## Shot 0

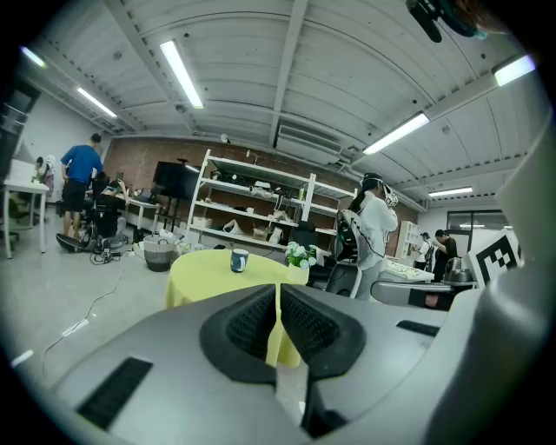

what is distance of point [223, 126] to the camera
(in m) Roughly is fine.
2.9 meters
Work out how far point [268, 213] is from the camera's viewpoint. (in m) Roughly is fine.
3.2 meters
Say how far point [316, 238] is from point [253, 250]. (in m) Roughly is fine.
1.5 meters
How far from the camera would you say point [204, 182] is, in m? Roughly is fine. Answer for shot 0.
2.4 meters
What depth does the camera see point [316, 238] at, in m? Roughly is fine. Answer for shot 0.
2.4 meters
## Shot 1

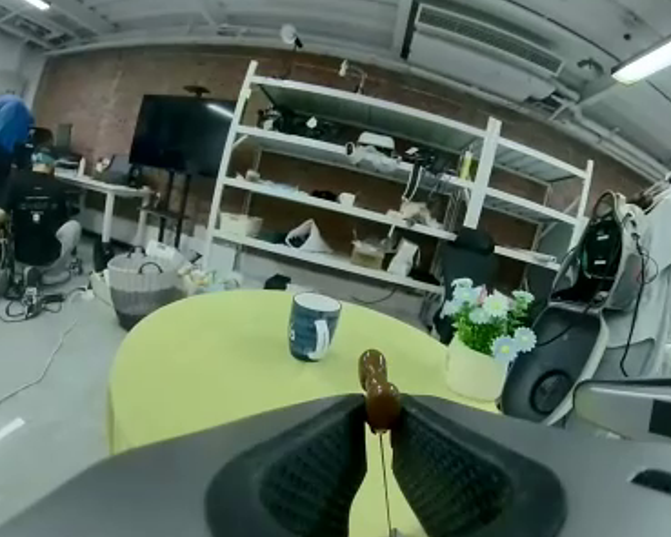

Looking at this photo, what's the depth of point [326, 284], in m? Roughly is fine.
3.0 meters
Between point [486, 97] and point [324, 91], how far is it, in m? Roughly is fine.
1.9 meters
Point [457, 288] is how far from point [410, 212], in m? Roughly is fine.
1.9 meters
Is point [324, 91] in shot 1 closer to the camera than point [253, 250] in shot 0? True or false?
True
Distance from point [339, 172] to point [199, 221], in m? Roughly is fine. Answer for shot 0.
3.6 meters
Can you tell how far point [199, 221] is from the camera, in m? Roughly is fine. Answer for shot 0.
2.3 meters
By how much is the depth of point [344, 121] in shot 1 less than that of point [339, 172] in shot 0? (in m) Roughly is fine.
0.6 meters
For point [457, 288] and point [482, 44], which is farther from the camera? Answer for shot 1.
Point [482, 44]
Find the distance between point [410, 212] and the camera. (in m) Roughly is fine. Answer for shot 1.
2.2 meters
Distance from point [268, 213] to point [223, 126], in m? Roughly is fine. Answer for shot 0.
2.6 meters
